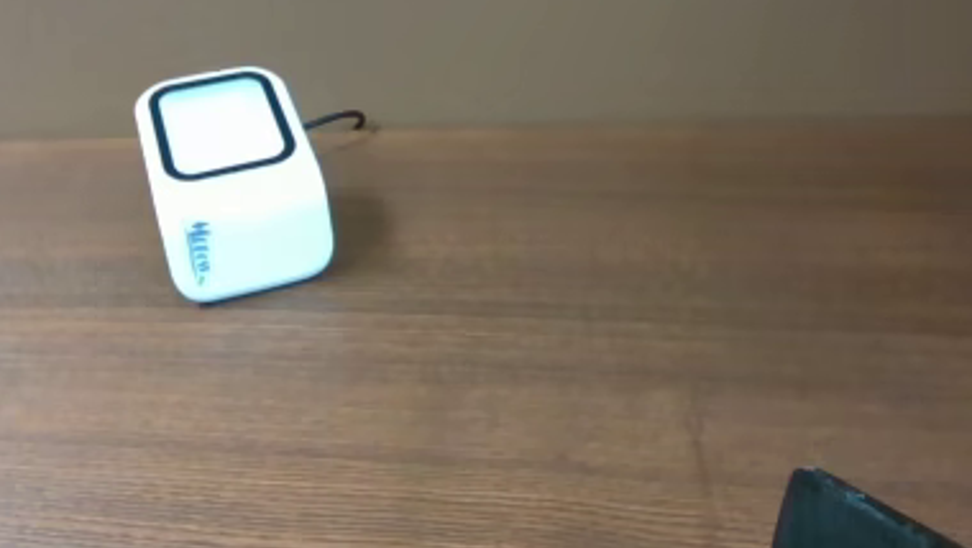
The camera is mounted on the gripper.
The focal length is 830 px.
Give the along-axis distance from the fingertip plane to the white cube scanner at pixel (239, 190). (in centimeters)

32.1 centimeters

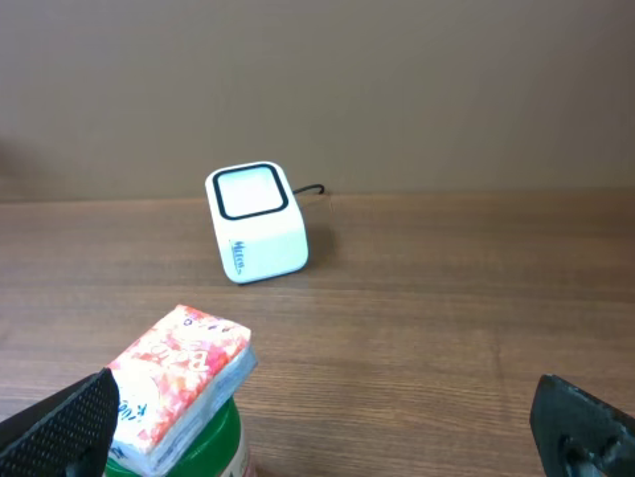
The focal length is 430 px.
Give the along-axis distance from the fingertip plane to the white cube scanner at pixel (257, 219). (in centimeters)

32.8 centimeters

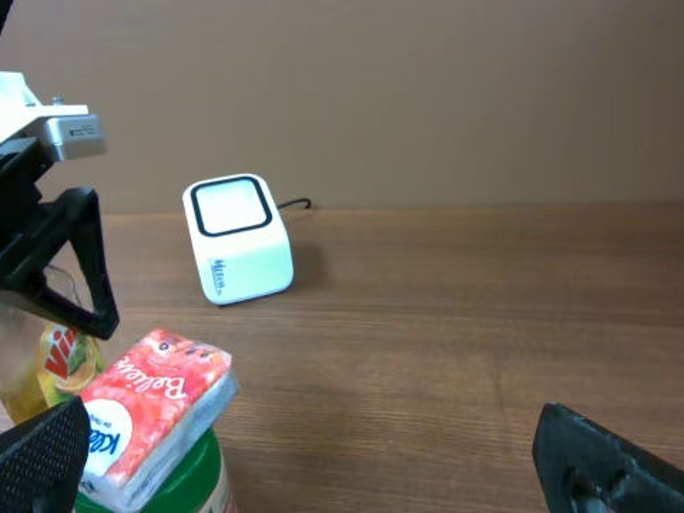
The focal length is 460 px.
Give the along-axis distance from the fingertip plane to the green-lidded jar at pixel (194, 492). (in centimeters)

6.1 centimeters

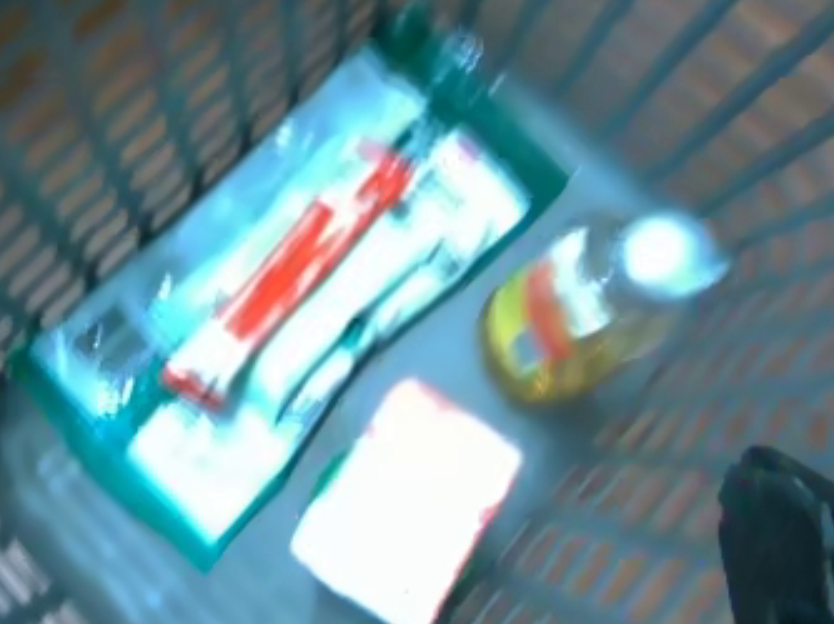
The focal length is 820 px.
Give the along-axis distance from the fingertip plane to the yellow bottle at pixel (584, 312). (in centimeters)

19.3 centimeters

